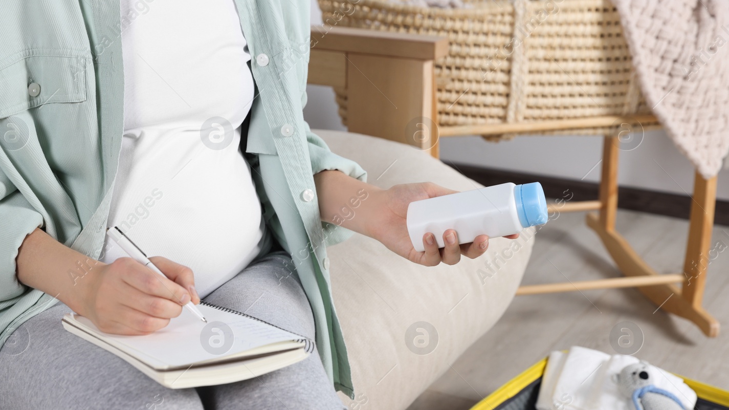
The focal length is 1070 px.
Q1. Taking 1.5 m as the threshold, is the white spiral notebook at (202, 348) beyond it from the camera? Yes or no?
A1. No.

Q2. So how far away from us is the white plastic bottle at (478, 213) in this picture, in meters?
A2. 1.052 m.

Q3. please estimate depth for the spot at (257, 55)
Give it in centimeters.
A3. 121.9 cm.

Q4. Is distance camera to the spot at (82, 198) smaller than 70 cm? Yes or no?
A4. No.

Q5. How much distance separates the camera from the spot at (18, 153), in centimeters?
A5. 107.1 cm.

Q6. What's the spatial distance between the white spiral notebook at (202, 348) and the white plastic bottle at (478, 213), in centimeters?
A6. 30.3 cm.

